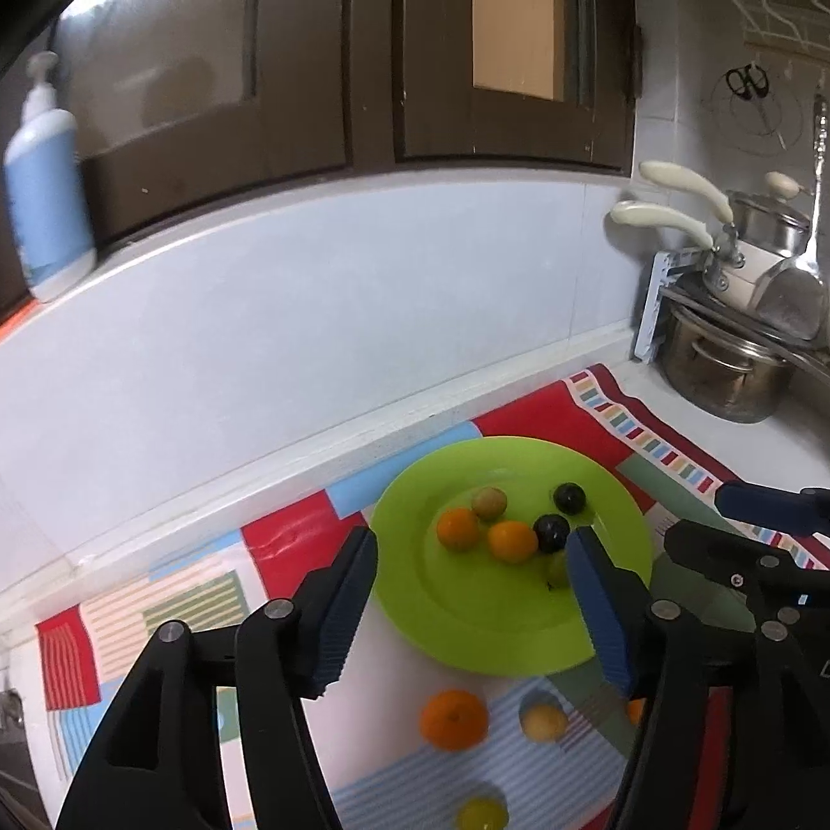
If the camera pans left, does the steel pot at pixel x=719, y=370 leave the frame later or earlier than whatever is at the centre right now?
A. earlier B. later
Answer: A
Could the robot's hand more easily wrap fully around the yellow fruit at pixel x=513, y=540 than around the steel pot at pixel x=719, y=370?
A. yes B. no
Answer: A
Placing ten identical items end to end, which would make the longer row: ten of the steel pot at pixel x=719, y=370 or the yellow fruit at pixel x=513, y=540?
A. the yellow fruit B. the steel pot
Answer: B
